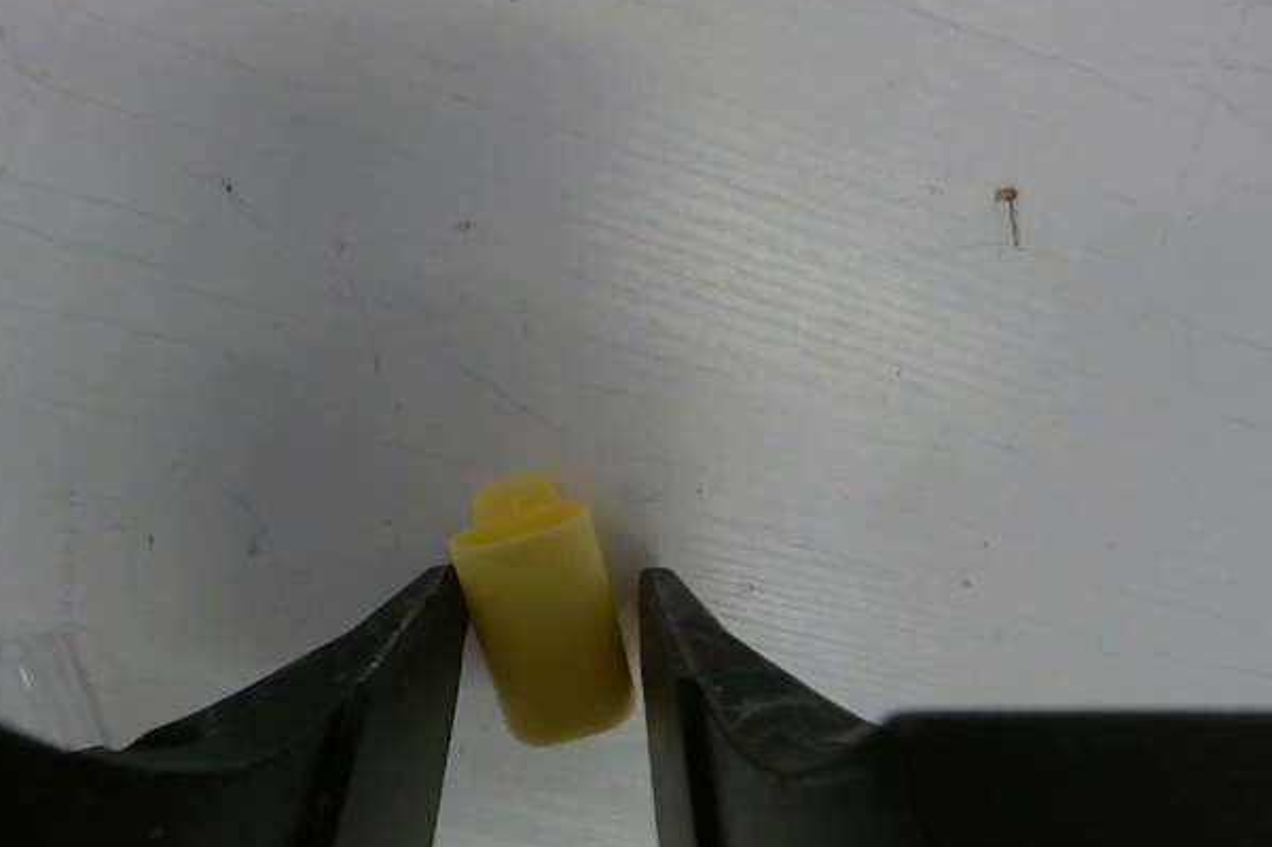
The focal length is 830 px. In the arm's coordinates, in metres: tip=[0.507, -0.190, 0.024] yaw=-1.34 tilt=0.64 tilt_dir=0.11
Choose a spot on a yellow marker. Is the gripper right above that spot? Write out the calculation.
Yellow marker: at (532, 566)
Where the gripper would land: (549, 584)
Offset right in the image ~ -0.003 m
Offset up in the image ~ 0.008 m
Image right, in the arm's axes = (cos(yaw), sin(yaw)) = (cos(-1.34), sin(-1.34)) = (0.229, -0.973)
Image up, in the arm's axes = (-sin(yaw), cos(yaw)) = (0.973, 0.229)
Move = offset right * image right + offset up * image up = -0.003 * (0.229, -0.973) + 0.008 * (0.973, 0.229) = (0.007, 0.005) m
Target = tip + move = (0.507, -0.190) + (0.007, 0.005) = (0.514, -0.185) m
Distance to move = sqrt(0.007**2 + 0.005**2) = 0.009 m
Lined up (within 0.02 m)? 0.009 < 0.02, so yes
